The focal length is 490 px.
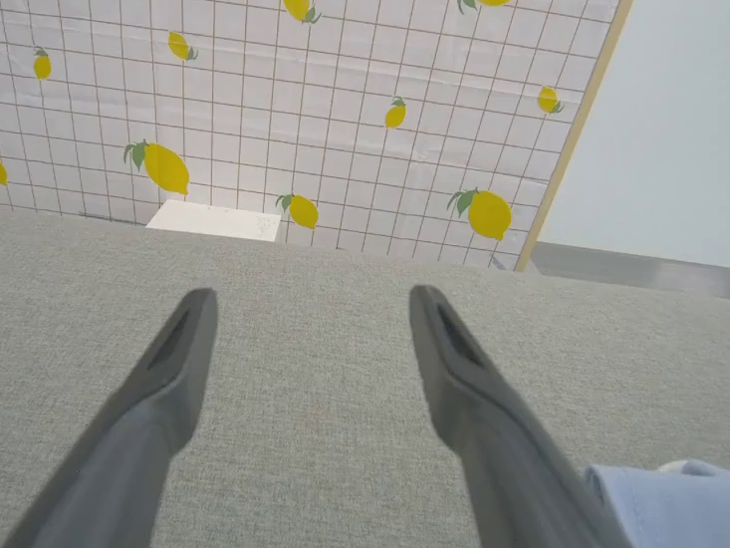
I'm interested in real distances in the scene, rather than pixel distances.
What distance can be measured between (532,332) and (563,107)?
22.17 inches

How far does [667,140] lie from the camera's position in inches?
41.08

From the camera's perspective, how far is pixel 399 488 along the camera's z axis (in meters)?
0.23

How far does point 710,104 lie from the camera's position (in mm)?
1010

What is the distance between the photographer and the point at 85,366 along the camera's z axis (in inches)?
9.61

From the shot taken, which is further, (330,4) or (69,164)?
(69,164)

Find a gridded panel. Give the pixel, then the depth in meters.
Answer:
(257, 76), 0.743 meters

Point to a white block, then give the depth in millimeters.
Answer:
(214, 218), 825 millimeters

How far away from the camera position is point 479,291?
15.46 inches

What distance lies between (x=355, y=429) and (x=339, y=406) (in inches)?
0.66

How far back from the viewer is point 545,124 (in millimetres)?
808

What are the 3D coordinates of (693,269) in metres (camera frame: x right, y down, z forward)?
(0.741, -0.011, 1.213)

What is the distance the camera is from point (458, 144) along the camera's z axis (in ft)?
2.69

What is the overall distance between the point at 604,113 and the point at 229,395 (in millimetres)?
993

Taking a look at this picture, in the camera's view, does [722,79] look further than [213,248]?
Yes

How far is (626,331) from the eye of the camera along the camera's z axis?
382mm

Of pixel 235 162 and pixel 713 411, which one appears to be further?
pixel 235 162

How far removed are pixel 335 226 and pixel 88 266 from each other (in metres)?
0.59

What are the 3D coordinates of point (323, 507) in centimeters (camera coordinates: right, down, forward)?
(-1.8, 10.0, 20.9)
